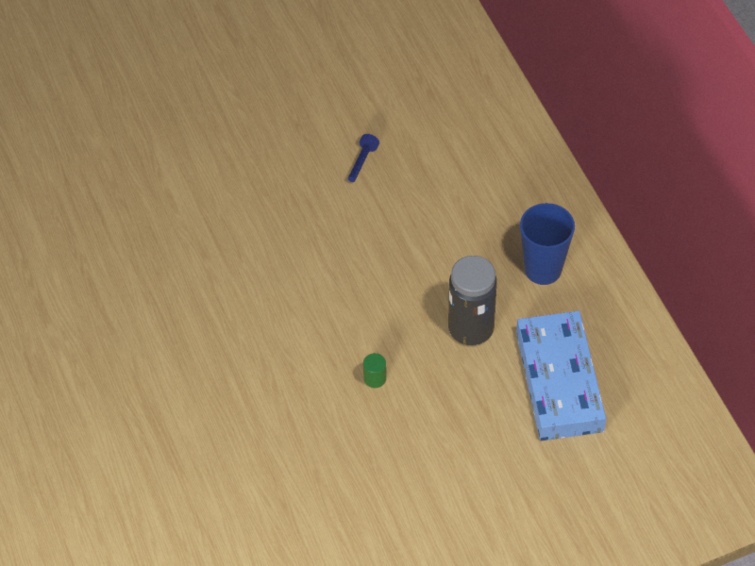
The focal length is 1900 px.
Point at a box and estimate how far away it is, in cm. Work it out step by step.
Pixel: (561, 375)
Endpoints: (547, 315), (574, 436)
Span in the image = √((574 − 547)² + (436 − 315)²) = 124 px
Real span ≈ 17.8 cm
Distance from the camera = focal length × real span ÷ span in the image = 1900 × 17.8 ÷ 124 = 272.7 cm
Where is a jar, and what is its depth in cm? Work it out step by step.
Pixel: (472, 300)
Endpoints: (449, 299), (495, 301)
Span in the image = √((495 − 449)² + (301 − 299)²) = 46 px
Real span ≈ 6.1 cm
Distance from the camera = focal length × real span ÷ span in the image = 1900 × 6.1 ÷ 46 = 252.0 cm
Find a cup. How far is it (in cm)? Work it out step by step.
Pixel: (545, 241)
Endpoints: (547, 203), (547, 284)
Span in the image = 284 − 203 = 81 px
Real span ≈ 11.9 cm
Distance from the camera = focal length × real span ÷ span in the image = 1900 × 11.9 ÷ 81 = 279.1 cm
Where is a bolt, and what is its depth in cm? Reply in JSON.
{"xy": [367, 146], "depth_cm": 281.7}
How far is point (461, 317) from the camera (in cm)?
258.5
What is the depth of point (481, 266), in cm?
255.1
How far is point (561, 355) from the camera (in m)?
2.589
